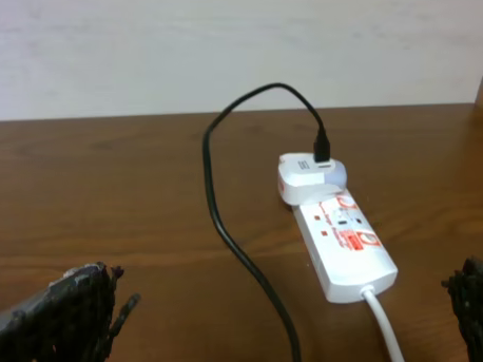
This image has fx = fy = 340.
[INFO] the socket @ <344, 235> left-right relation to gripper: right
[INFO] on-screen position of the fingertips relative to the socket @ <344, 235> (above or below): below
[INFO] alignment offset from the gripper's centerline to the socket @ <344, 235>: 6.1 cm to the right, 11.5 cm down
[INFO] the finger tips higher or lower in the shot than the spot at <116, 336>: higher
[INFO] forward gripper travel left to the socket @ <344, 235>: 19.1 cm
